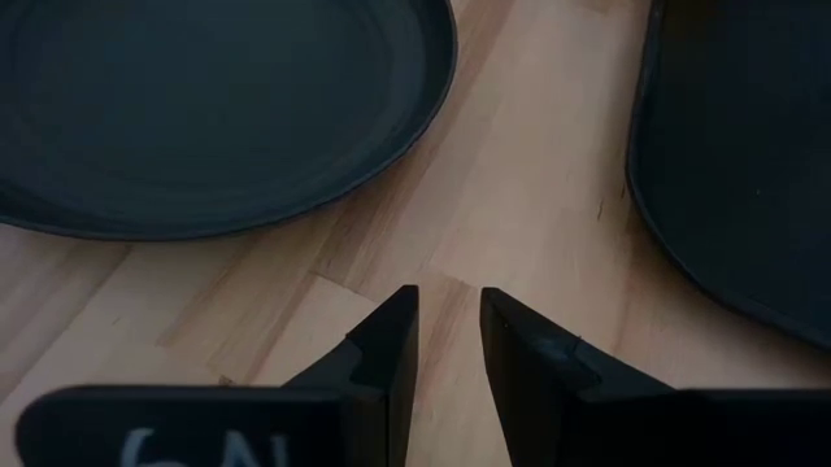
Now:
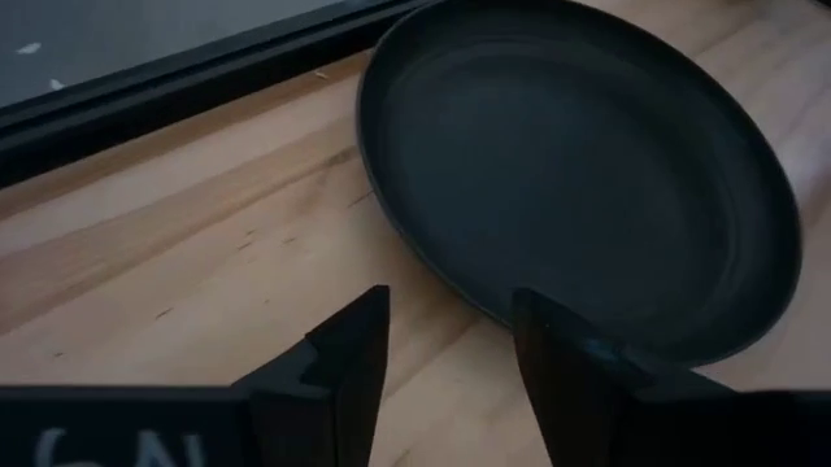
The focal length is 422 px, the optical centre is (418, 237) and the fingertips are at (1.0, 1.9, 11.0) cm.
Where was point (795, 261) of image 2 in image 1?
[452, 45]
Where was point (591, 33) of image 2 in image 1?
out of view
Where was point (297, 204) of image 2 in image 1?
out of view
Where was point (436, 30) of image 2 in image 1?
out of view
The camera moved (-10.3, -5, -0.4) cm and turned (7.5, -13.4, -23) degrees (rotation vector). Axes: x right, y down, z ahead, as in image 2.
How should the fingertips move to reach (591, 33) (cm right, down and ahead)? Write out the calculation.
In image 1: out of view, so can't triangulate
Depth by eye ≈ 28.5 cm
Right of the camera ≈ 11.8 cm
Down from the camera ≈ -14.0 cm
From the fingertips = (right, down, depth) - fingertips = (11.8, -14.0, 28.5) - (1.0, 1.9, 11.0) = (10.8, -15.9, 17.5) cm
Between the fingers? no
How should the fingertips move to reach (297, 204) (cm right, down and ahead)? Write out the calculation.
In image 1: out of view, so can't triangulate
Depth by eye ≈ 20.8 cm
Right of the camera = (x - centre x) · depth / focal length = (297 - 418) · 20.8 / 422 = -6.0 cm
Down from the camera = (y - centre y) · depth / focal length = (204 - 237) · 20.8 / 422 = -1.6 cm
From the fingertips = (right, down, depth) - fingertips = (-6.0, -1.6, 20.8) - (1.0, 1.9, 11.0) = (-7.0, -3.5, 9.8) cm
Between the fingers? no
